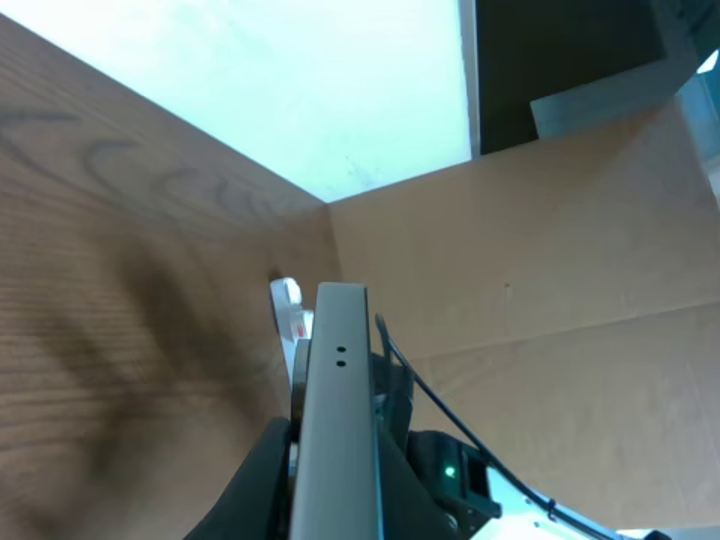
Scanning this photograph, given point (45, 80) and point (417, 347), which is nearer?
point (45, 80)

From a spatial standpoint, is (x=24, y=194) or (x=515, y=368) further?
(x=515, y=368)

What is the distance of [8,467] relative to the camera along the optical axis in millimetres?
293

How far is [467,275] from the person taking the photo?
1102 millimetres

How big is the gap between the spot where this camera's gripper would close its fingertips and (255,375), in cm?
57.9

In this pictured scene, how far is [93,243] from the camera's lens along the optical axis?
0.411m

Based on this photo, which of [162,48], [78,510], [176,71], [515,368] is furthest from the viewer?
[515,368]

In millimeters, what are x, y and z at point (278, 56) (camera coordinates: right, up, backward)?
(-90, 234, -528)

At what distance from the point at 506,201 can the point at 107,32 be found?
2.821 ft

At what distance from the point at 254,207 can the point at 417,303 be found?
0.496m

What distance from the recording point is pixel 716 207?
970mm

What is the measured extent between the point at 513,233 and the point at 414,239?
0.215m

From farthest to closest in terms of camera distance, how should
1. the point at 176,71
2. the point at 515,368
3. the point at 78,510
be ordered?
the point at 515,368, the point at 176,71, the point at 78,510

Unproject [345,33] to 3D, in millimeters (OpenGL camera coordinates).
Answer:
(-16, 253, -519)

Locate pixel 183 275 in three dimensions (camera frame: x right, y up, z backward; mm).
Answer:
(-200, -6, -539)

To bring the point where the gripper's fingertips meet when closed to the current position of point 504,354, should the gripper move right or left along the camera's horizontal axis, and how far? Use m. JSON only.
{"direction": "right", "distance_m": 0.317}

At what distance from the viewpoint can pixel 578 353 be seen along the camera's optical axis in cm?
102.8

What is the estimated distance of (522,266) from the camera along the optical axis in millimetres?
1067

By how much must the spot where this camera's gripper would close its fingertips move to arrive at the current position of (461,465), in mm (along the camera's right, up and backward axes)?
(89, -126, -308)

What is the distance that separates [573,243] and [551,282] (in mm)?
92

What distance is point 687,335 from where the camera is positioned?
0.973m

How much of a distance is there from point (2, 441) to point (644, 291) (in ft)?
3.476

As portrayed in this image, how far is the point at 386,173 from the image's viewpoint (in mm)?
1075

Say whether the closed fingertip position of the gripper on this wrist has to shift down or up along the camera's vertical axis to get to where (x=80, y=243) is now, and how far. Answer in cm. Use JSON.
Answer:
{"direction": "up", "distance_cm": 5.6}

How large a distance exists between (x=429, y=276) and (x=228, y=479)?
2.304 ft

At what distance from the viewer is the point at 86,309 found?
1.267 feet

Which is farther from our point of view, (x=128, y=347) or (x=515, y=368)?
(x=515, y=368)
